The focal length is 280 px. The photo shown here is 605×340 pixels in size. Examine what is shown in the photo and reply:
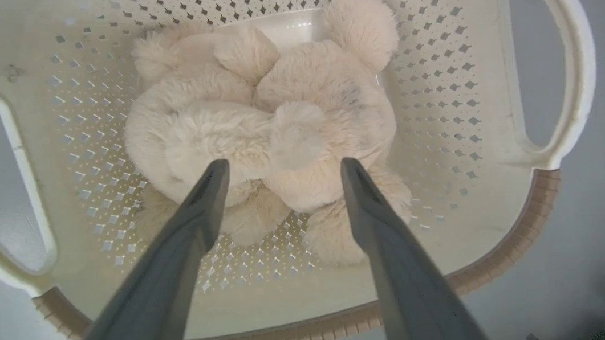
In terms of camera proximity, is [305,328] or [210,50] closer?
[305,328]

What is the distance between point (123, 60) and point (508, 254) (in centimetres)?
30.4

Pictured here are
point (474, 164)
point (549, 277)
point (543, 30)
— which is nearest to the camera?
point (474, 164)

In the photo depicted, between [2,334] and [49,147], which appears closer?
[49,147]

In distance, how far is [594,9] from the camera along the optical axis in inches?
11.69

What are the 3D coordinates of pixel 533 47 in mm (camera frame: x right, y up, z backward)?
(256, 135, -298)

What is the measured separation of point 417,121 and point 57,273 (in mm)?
278

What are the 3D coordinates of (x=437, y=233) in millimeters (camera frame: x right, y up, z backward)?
(93, -44, -199)

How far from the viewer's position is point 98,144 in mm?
200

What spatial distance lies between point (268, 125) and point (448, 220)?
145 millimetres

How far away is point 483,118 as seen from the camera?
187 millimetres

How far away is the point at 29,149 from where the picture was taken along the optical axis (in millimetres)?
147

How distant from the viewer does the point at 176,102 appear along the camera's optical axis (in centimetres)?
17.3

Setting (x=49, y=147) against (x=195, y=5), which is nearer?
(x=49, y=147)

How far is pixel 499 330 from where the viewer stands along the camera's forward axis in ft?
1.191

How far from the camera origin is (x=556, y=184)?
0.502 ft

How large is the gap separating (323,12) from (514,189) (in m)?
0.204

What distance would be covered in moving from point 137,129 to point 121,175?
62 mm

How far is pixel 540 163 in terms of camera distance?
156 mm

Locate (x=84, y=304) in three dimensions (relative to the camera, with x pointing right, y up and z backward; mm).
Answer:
(-123, -77, -154)

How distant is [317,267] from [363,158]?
8.5cm

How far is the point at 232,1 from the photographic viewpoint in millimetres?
214

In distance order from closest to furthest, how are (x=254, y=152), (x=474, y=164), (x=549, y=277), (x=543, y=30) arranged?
(x=254, y=152)
(x=474, y=164)
(x=543, y=30)
(x=549, y=277)
